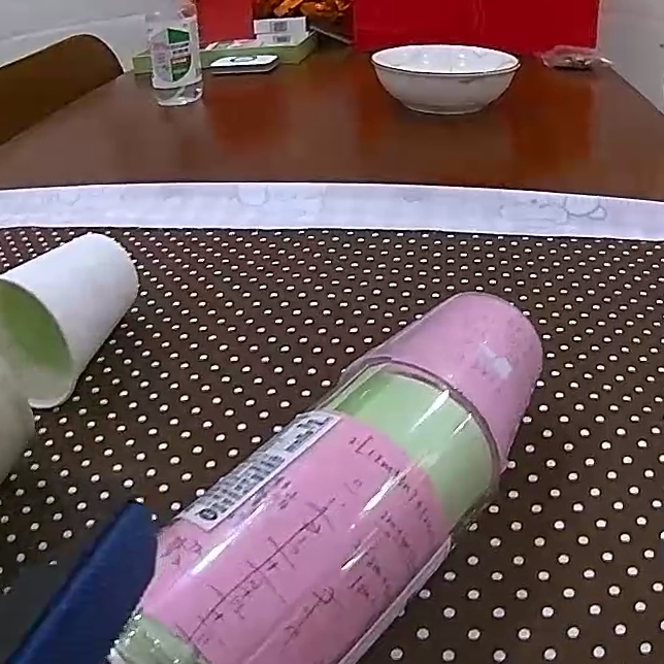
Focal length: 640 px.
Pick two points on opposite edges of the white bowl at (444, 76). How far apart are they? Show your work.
True span ≈ 14.8 cm
Edge pixels: (378, 79), (512, 79)
Apparent span = 512 − 378 = 134 px
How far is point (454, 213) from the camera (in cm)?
46.5
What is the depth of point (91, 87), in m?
0.941
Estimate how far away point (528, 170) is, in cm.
54.4
